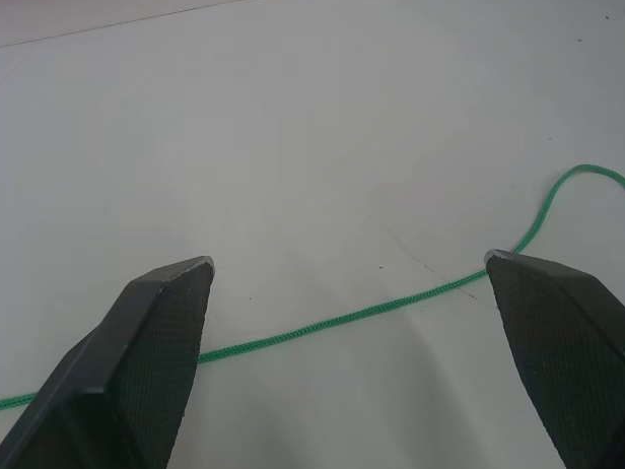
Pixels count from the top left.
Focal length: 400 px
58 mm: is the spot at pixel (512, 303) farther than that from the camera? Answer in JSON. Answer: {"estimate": true}
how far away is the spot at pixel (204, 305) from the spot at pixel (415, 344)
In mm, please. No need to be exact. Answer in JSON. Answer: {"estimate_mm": 81}
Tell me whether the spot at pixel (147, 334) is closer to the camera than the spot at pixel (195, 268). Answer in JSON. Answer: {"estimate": true}
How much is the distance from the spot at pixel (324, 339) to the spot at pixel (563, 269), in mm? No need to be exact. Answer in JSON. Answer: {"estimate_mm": 84}
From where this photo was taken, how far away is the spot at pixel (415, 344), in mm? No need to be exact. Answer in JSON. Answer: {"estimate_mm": 142}
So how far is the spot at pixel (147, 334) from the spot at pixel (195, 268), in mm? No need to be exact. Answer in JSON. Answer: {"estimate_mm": 26}
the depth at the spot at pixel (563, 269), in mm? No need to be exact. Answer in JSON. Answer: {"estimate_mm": 78}
